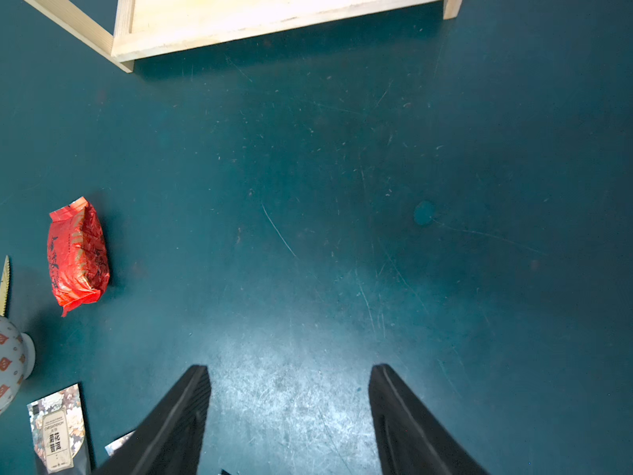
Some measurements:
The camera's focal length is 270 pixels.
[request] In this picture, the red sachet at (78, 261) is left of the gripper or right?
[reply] Left, judging by the image.
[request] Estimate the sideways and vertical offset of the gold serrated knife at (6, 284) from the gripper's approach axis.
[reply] The gripper should go 33.2 centimeters left and 10.7 centimeters down.
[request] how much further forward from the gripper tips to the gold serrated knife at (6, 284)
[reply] 19.3 centimeters or so.
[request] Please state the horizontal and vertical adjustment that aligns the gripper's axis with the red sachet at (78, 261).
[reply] The sideways and vertical offset from the gripper's axis to the red sachet at (78, 261) is 19.0 centimeters left and 4.4 centimeters down.
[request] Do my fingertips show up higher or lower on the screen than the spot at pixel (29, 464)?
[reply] The fingertips are higher in the picture.
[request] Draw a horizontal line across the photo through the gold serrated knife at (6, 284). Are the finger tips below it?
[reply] Yes.
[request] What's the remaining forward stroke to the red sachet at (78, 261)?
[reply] Still 14.3 centimeters.
